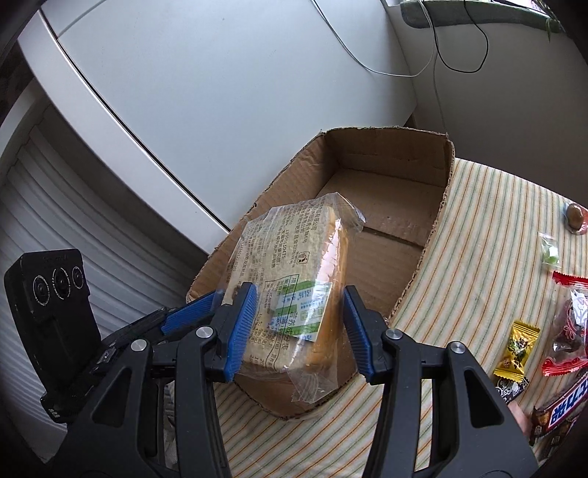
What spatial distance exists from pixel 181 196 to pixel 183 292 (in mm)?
263

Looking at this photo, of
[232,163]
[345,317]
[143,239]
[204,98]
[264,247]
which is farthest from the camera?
[143,239]

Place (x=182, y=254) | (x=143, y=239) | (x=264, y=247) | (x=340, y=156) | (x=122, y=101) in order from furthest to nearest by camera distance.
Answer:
(x=182, y=254) → (x=143, y=239) → (x=340, y=156) → (x=122, y=101) → (x=264, y=247)

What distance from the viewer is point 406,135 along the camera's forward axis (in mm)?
194

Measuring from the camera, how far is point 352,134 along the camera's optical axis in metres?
0.243

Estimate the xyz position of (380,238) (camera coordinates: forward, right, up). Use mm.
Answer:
(207, 82, -6)

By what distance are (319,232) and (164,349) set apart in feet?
0.292

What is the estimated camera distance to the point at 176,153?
21.2cm

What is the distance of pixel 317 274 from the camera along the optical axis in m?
0.101

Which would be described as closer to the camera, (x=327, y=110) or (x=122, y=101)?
(x=122, y=101)

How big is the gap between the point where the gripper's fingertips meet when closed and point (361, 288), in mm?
83

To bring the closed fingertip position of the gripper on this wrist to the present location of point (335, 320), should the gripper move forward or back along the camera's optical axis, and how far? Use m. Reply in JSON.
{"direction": "back", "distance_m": 0.027}

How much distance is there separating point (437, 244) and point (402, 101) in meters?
0.476

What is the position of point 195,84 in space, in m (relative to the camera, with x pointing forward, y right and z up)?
(0.194, -0.111, 0.164)

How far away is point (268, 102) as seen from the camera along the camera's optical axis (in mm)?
261

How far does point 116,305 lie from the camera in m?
0.314

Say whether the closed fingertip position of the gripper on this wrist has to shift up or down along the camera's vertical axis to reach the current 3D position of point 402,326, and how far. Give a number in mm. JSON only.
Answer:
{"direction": "down", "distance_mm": 38}

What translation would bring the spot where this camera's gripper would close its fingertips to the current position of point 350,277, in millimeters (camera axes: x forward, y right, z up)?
(72, 49, -5)

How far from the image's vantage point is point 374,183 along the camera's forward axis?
253 mm

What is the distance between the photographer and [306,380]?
0.092 meters

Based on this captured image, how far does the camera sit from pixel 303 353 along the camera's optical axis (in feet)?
0.304

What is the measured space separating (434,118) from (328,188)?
1.678 ft

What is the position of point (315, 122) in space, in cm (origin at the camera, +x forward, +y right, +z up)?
(32.2, 3.1, 16.9)

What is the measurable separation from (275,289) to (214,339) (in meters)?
0.044

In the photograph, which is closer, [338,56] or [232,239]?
[232,239]

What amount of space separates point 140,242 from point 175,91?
0.258 m
